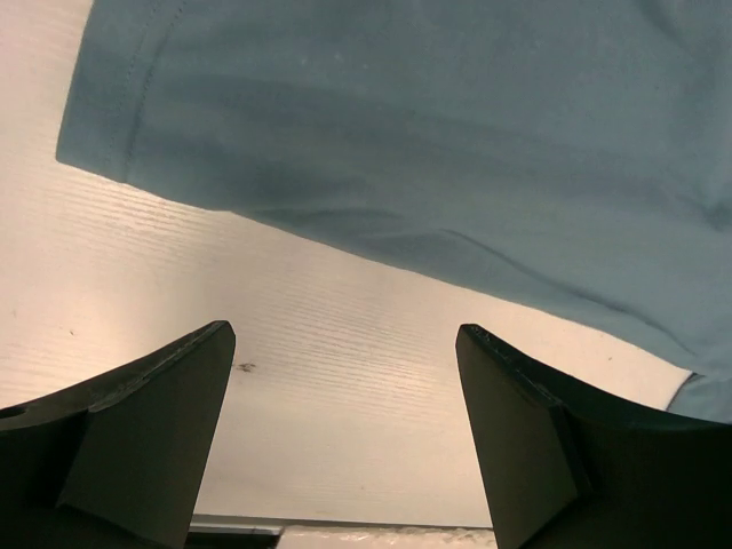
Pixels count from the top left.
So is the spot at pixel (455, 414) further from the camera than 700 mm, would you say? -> no
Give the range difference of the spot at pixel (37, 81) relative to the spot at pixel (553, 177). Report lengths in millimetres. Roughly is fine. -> -57 mm
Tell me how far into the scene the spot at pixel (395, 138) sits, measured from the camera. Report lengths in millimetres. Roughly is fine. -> 191 mm
